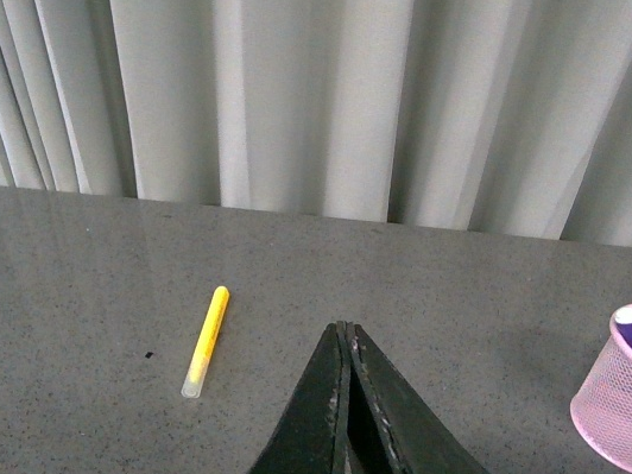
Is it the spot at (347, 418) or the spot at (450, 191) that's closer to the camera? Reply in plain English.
That would be the spot at (347, 418).
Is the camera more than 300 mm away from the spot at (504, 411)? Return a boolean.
True
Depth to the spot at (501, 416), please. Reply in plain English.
394 mm, roughly.
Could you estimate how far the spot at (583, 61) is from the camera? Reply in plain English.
Roughly 541 mm.
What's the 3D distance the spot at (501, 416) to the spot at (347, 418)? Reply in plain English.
It's about 369 mm.
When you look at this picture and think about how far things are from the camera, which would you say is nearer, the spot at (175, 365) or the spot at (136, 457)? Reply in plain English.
The spot at (136, 457), it seems.
